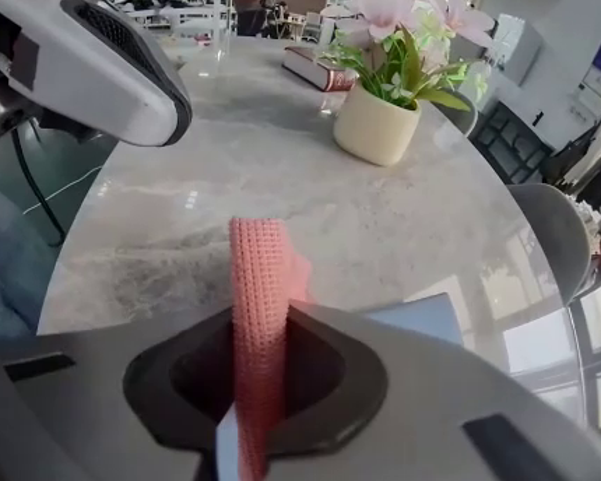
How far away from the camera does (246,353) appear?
0.077 m

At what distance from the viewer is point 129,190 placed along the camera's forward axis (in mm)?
152

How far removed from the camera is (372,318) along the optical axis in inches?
6.20

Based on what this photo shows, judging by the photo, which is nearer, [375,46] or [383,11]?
[383,11]

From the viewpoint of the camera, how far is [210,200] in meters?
0.174

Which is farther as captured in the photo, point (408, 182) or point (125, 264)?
point (408, 182)

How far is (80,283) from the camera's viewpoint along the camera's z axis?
0.108 m

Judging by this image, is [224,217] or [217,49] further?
[217,49]

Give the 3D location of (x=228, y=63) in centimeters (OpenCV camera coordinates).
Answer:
(-15.0, -38.9, 34.3)

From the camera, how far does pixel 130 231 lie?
13.9 cm

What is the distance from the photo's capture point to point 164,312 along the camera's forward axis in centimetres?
12.4

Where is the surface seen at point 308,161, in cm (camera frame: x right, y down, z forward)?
(1.1, -9.0, 23.2)

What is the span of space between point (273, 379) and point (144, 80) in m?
0.129

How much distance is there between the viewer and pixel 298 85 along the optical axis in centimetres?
34.4

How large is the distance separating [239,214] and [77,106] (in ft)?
0.460

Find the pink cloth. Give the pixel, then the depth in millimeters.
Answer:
(257, 313), 79 millimeters

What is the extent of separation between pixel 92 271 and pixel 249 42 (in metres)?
0.743

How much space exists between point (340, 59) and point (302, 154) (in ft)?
0.431
